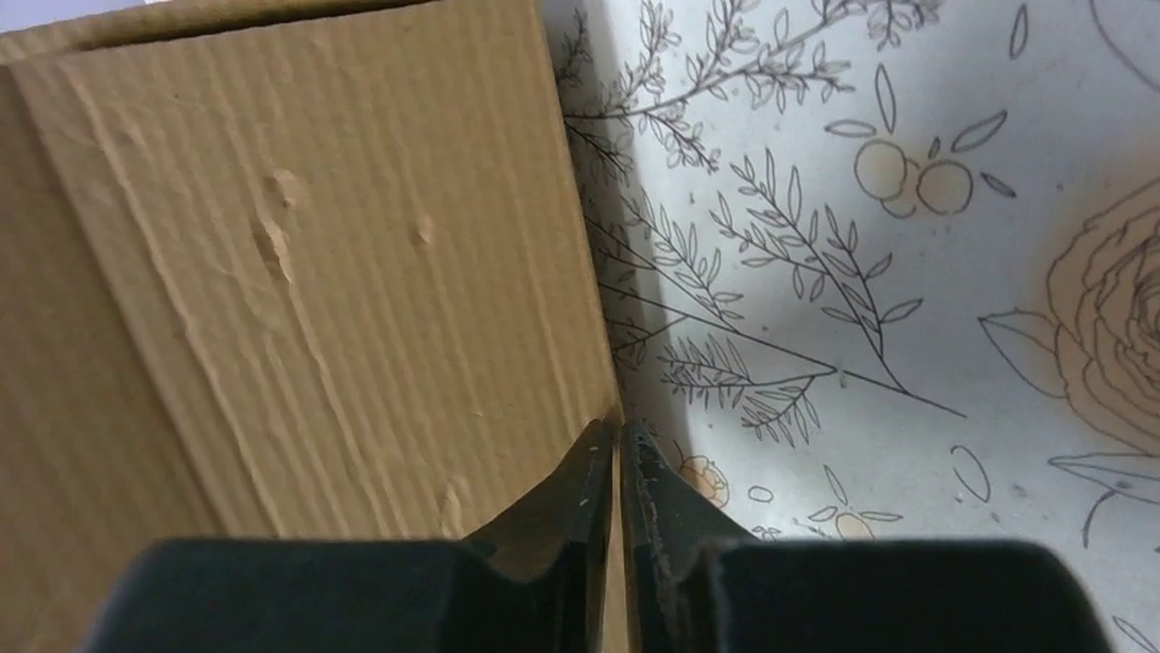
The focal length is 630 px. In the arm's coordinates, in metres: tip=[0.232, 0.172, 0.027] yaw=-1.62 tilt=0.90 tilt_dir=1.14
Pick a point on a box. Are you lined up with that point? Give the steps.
Box: at (304, 347)
Where the gripper would land, going straight down: (684, 391)
Error right in the picture ≈ -0.025 m
Error up in the picture ≈ 0.035 m
Picture right, in the arm's axes = (cos(yaw), sin(yaw)) = (cos(-1.62), sin(-1.62)) = (-0.049, -0.999)
Picture up, in the arm's axes = (-sin(yaw), cos(yaw)) = (0.999, -0.049)
Move = error right × picture right + error up × picture up = -0.025 × (-0.049, -0.999) + 0.035 × (0.999, -0.049) = (0.036, 0.023) m
Target = tip + move = (0.232, 0.172) + (0.036, 0.023) = (0.268, 0.195) m
Distance to move = √(0.036² + 0.023²) = 0.043 m
Lined up (within 0.02 m)? 0.043 ≥ 0.02, so no
